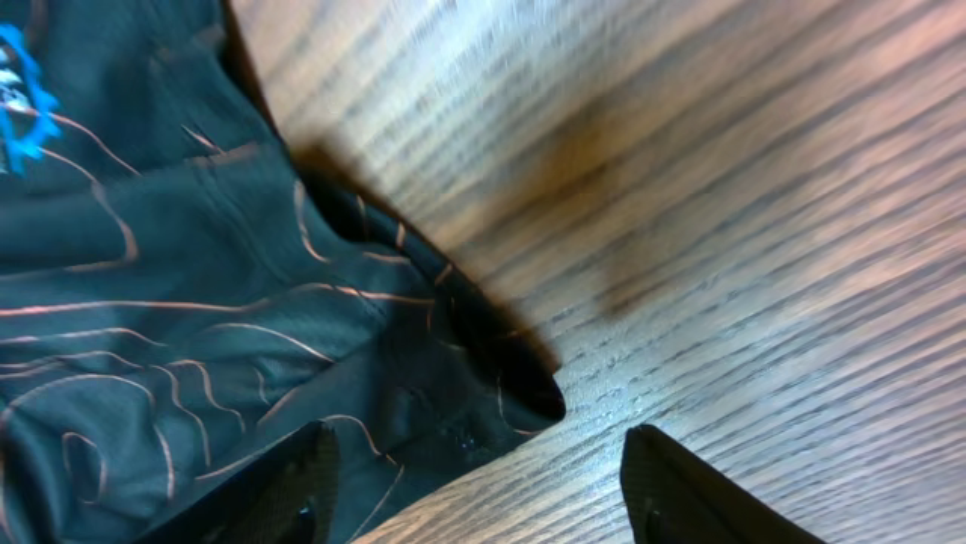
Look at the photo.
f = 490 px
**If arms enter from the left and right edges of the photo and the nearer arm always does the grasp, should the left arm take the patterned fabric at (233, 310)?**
yes

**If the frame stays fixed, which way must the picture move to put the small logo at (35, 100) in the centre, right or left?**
right

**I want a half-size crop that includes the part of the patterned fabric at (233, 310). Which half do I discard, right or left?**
right

